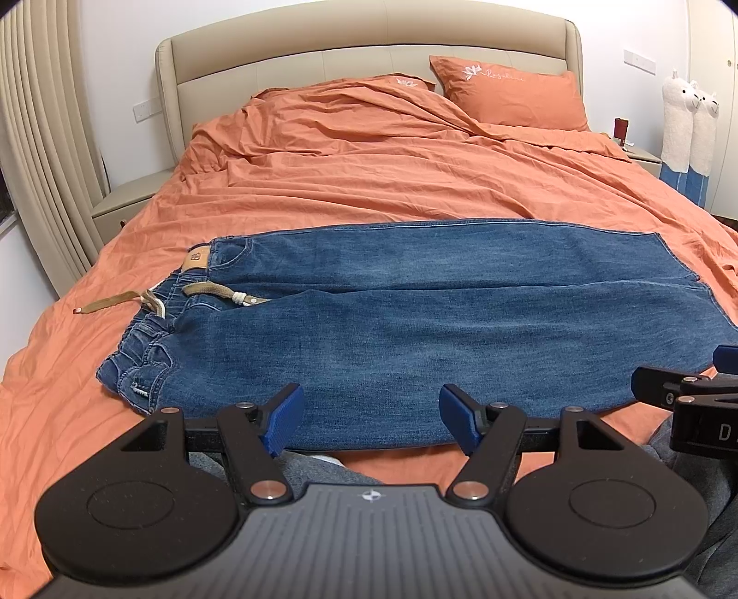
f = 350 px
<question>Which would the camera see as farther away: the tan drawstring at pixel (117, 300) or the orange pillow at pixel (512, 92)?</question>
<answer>The farther one is the orange pillow.</answer>
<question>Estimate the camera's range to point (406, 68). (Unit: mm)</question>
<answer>Point (406, 68) sits about 1167 mm away.</answer>
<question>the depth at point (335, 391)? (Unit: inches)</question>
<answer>Around 13.0 in.</answer>
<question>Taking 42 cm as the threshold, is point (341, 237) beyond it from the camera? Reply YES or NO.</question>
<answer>YES</answer>
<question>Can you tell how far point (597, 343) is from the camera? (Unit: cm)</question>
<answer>That's 35.8 cm.</answer>
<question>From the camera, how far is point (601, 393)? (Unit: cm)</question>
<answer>Depth: 31.1 cm.</answer>
